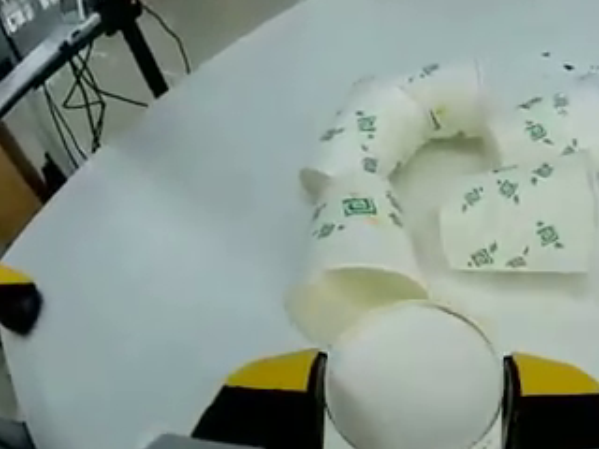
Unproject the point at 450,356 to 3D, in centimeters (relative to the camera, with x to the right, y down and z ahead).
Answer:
(4.2, 4.0, 10.5)

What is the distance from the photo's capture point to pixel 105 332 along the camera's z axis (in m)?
0.30

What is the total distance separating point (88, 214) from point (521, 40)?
0.55m

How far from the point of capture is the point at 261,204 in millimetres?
328

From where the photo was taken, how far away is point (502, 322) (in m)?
0.20

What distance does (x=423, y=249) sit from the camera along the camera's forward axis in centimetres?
24.7

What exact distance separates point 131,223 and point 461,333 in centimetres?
34.7

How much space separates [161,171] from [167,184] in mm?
30

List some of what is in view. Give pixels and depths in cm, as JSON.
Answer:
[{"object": "cup", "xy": [409, 378], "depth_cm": 10.3}]

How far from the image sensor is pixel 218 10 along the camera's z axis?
3.55 meters

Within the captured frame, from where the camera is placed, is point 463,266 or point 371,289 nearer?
point 371,289

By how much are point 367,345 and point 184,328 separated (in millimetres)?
197

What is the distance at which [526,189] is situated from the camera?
0.17 meters

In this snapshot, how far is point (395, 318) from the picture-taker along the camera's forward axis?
0.393 ft

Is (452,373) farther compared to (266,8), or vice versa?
(266,8)

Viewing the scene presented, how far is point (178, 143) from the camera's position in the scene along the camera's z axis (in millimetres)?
446

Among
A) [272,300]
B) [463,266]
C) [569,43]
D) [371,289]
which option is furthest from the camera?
[569,43]

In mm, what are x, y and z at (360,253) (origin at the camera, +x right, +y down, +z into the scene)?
(28, 14, 182)
